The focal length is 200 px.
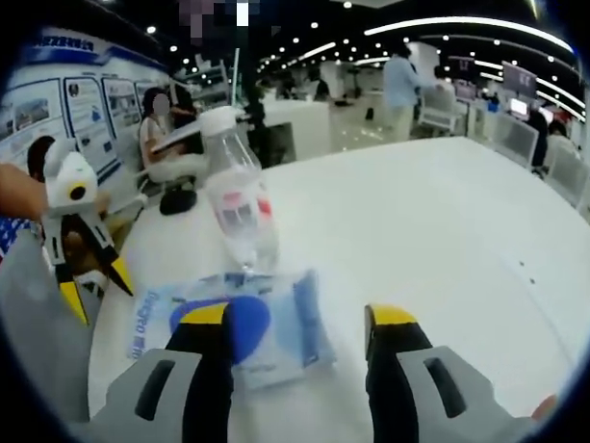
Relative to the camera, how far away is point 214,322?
81 mm

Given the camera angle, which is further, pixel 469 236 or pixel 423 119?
pixel 423 119

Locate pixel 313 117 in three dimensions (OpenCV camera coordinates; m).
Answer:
(0.165, -0.942, 1.689)

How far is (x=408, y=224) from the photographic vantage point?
0.252 m

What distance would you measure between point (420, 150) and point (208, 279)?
1.937ft

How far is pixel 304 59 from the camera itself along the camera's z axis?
372.7cm

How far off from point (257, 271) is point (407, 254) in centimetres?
17.6

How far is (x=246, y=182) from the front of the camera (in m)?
0.167

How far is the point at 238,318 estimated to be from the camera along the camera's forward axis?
168mm

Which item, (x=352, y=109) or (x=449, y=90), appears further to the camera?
(x=352, y=109)

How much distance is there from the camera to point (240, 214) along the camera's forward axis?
0.176 metres

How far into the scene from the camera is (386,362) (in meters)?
0.058

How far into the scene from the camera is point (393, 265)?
20.6 centimetres

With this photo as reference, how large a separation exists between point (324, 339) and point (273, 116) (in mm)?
1808

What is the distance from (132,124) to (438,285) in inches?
133.70

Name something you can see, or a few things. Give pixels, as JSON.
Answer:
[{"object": "water bottle", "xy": [240, 207]}]

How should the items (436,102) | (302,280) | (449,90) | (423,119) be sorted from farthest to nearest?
(423,119) > (436,102) > (449,90) > (302,280)

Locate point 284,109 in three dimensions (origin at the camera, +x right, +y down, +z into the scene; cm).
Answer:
(-9.6, -99.9, 162.8)
